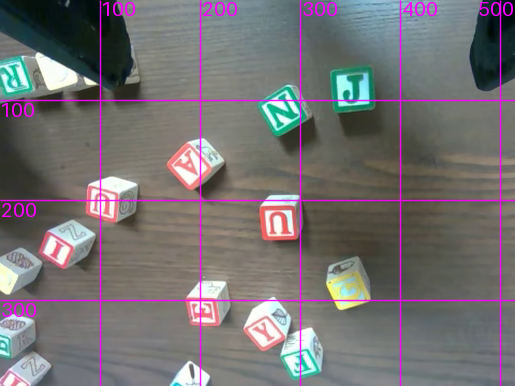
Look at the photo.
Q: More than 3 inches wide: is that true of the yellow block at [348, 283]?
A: No
